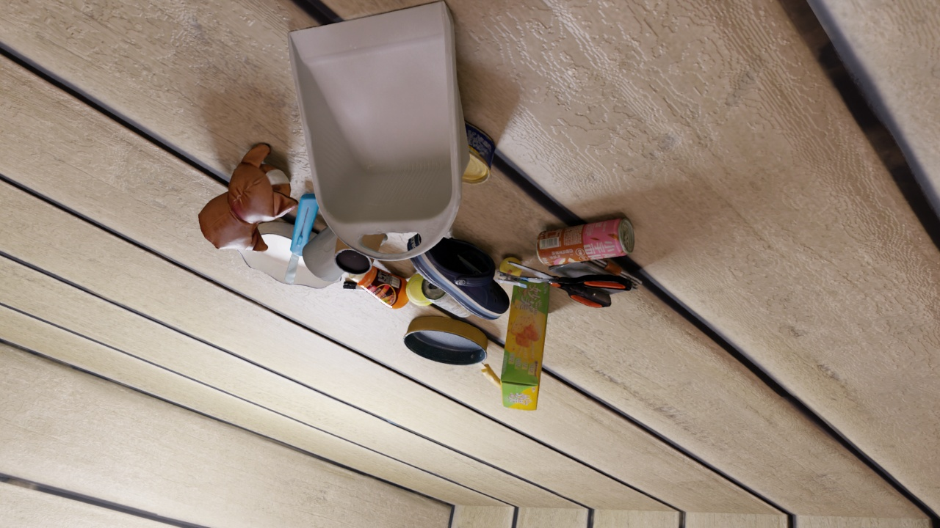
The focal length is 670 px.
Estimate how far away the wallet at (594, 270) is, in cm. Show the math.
Edge pixels: (548, 268), (642, 284)
Real size: about 16.4 cm
Apparent size = sqrt((642 - 548)^2 + (284 - 268)^2) = 95 px
Depth = focal length * real size / apparent size = 670 * 16.4 / 95 = 115.7 cm
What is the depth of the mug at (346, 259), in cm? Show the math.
Edge pixels: (304, 246), (380, 246)
Real size: about 13.3 cm
Apparent size = 380 - 304 = 76 px
Depth = focal length * real size / apparent size = 670 * 13.3 / 76 = 117.2 cm
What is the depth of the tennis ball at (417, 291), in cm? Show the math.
Edge pixels: (412, 274), (424, 306)
Real size: about 6.6 cm
Apparent size = sqrt((424 - 412)^2 + (306 - 274)^2) = 34 px
Depth = focal length * real size / apparent size = 670 * 6.6 / 34 = 130.1 cm
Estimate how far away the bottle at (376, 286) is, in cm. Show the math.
Edge pixels: (346, 277), (407, 303)
Real size: about 12.9 cm
Apparent size = sqrt((407 - 346)^2 + (303 - 277)^2) = 66 px
Depth = focal length * real size / apparent size = 670 * 12.9 / 66 = 131.0 cm
